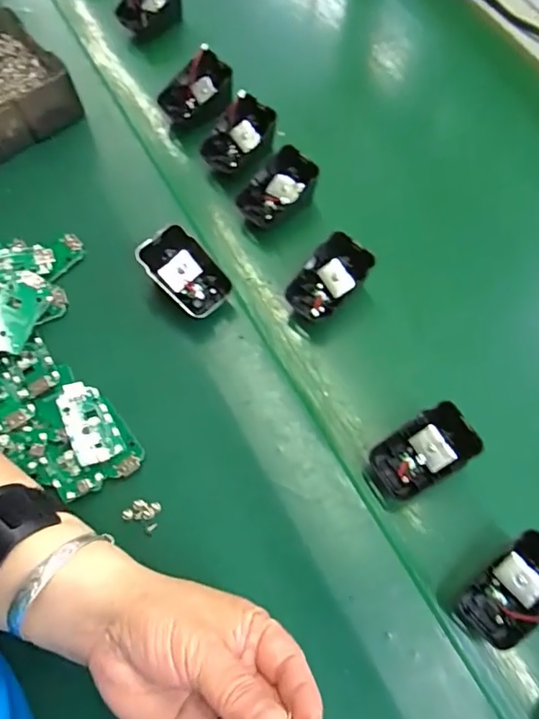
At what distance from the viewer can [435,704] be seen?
11.66 inches

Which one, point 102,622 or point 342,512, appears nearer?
point 102,622

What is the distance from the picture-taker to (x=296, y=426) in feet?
1.252

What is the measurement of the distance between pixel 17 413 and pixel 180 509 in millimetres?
138

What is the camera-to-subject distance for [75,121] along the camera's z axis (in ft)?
1.668

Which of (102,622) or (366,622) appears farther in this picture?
(366,622)

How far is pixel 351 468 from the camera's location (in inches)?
14.50

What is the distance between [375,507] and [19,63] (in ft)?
1.710

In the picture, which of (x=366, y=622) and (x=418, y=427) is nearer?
(x=366, y=622)

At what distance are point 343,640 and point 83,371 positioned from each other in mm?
266

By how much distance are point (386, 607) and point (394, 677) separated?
0.040 meters

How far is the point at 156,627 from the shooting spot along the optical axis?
0.232 metres

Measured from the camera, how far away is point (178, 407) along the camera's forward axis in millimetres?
393

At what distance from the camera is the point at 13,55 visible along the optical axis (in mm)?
532

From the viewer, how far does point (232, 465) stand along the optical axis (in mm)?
370

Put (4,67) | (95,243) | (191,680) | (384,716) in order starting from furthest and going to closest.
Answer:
(4,67) > (95,243) > (384,716) > (191,680)

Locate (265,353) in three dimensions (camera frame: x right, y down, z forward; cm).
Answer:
(-0.2, -0.3, 41.0)

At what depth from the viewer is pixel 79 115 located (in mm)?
507

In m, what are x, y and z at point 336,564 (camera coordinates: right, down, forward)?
(0.045, 0.137, 0.337)

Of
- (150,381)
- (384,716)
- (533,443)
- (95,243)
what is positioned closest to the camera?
(384,716)

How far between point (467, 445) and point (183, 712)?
22.9cm

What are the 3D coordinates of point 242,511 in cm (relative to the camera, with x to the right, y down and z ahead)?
(-1.8, 10.6, 35.8)

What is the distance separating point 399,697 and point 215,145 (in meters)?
0.449
